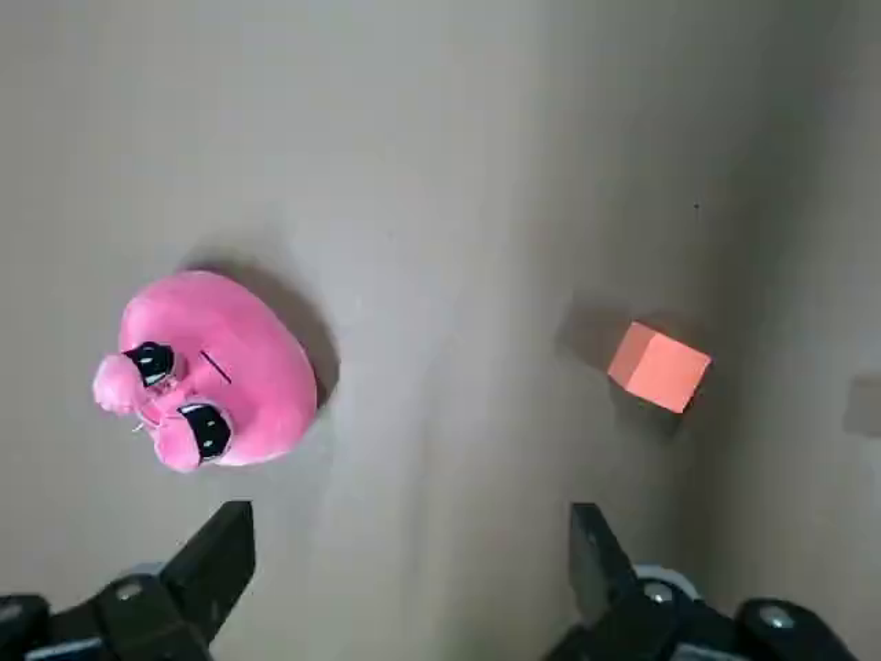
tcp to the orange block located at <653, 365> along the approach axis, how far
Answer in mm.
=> Around 343 millimeters.
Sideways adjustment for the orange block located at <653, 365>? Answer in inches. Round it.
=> Right 8 inches.
